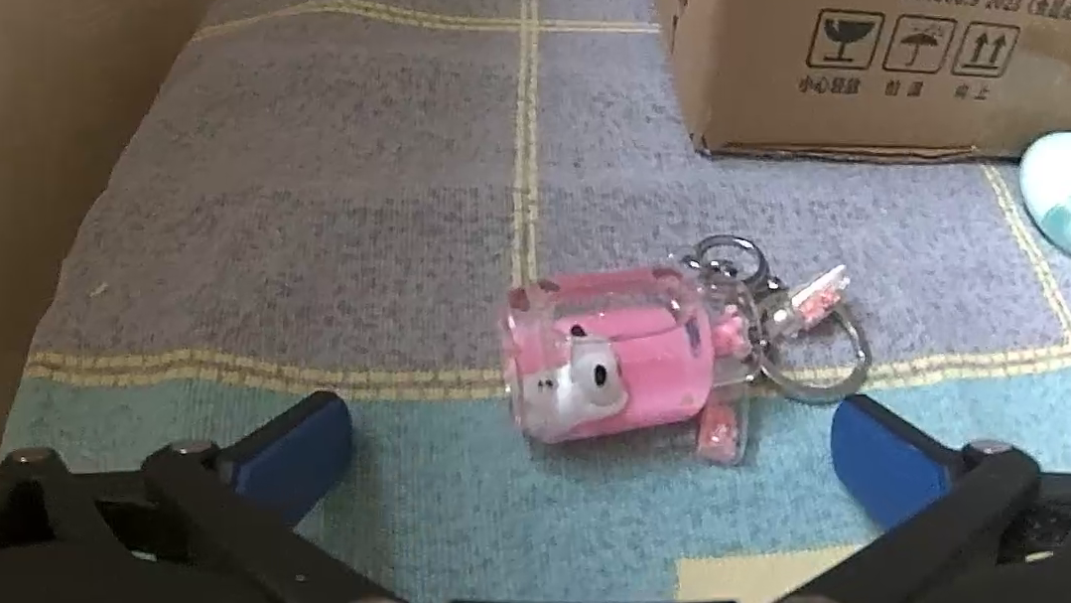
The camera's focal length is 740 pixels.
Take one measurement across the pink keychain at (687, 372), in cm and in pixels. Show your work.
Real span ≈ 4.3 cm
Endpoints: (661, 266), (709, 459)
Span in the image = √((709 - 661)² + (459 - 266)²) = 199 px
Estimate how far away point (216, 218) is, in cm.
18.6
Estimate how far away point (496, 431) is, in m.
0.15
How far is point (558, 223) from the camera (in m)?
0.20
